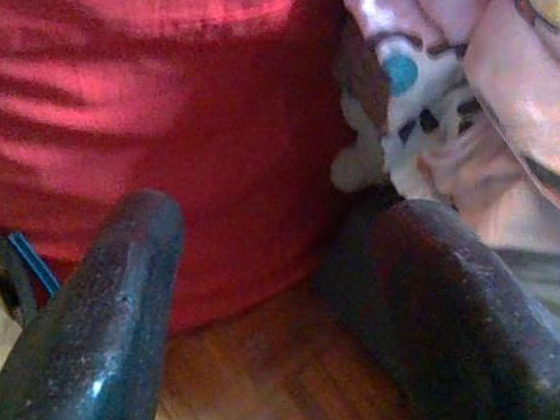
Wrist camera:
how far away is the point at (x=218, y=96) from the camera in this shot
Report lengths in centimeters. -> 33.9
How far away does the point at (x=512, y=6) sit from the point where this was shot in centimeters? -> 27.1
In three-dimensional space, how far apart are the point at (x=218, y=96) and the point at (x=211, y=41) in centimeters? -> 5.7
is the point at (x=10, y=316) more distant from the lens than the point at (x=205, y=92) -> yes
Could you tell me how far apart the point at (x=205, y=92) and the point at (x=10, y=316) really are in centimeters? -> 29.2
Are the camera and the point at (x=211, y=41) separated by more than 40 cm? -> no
